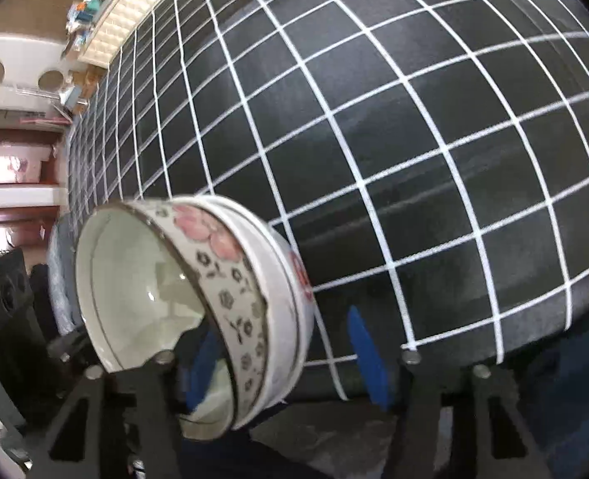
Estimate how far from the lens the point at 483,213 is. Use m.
It's roughly 0.092 metres from the lens.

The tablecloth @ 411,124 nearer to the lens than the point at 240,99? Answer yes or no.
Yes.

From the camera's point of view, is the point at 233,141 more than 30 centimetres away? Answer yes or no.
No.

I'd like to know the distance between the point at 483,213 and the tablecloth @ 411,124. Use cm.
The distance is about 5.4 centimetres.

